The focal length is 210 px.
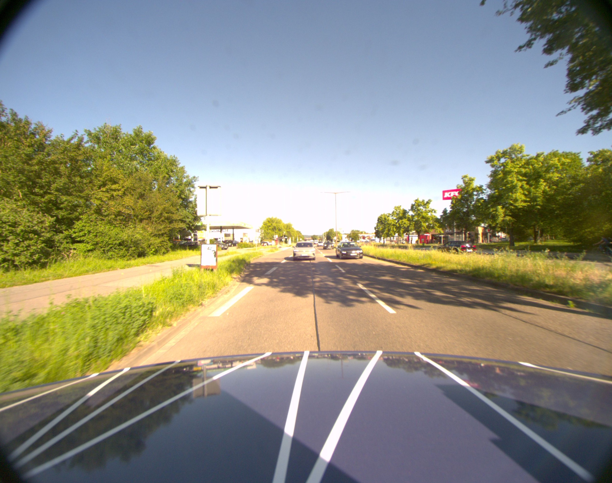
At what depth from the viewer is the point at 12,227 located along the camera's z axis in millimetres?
8101

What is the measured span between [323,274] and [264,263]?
8302 millimetres

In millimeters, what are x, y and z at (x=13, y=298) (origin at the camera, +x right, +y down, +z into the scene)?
(-8127, 1501, 5948)

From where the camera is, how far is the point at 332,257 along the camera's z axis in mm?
21800

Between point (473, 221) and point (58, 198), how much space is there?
4601cm

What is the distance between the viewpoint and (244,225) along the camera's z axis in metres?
50.8

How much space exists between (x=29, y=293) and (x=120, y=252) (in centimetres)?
781

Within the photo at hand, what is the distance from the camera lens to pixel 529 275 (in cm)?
729

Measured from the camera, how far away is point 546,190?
25888mm

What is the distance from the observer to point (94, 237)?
471 inches

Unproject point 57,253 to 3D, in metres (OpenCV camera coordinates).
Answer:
(-12.80, 0.51, 11.03)

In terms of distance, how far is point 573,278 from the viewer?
6536mm

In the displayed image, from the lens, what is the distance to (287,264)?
53.8 ft

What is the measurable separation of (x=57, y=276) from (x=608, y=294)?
1630cm

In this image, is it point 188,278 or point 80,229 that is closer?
point 188,278

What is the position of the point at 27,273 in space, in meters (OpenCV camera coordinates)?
(-10.41, 1.11, 8.00)

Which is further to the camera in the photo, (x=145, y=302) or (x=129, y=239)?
(x=129, y=239)

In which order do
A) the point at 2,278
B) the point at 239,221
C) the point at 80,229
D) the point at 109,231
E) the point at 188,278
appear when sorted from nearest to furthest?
the point at 188,278 < the point at 2,278 < the point at 80,229 < the point at 109,231 < the point at 239,221

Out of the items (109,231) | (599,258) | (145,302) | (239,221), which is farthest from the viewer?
(239,221)

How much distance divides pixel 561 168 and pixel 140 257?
47742 millimetres

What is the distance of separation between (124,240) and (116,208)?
2.10 m

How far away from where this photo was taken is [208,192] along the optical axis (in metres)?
8.89

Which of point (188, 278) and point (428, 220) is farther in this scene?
point (428, 220)
